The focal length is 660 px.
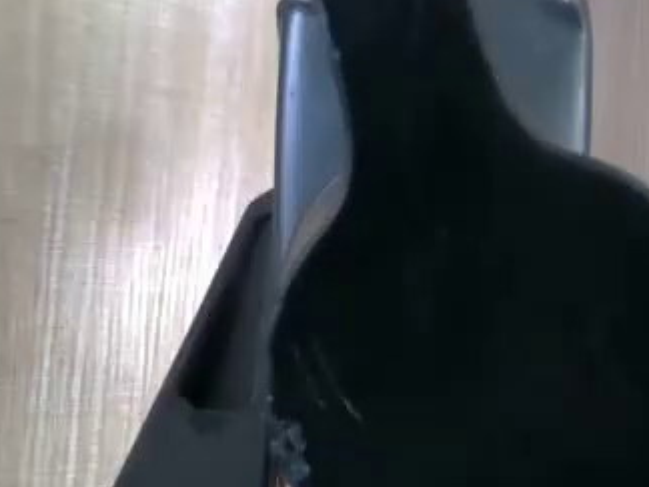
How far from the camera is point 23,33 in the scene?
0.827ft

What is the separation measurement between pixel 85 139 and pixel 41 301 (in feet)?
0.220

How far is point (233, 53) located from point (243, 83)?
14 mm

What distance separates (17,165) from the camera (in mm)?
255

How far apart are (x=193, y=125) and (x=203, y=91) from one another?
1.6cm

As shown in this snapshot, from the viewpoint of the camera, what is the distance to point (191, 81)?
0.284m

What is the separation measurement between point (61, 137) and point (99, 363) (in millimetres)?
93

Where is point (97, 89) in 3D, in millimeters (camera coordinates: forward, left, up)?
(266, 91, 62)

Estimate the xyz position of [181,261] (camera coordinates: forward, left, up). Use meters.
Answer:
(0.288, 0.062, -0.008)

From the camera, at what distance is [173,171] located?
28.3cm

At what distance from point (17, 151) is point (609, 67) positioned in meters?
0.347

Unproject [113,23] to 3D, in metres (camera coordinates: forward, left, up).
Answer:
(0.267, 0.085, 0.089)

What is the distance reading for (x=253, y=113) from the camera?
0.298m

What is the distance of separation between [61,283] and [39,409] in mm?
51

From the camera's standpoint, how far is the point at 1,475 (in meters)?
0.261

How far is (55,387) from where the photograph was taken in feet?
0.875

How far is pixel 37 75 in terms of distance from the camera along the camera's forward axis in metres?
0.256

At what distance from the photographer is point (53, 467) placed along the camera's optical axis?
10.58 inches
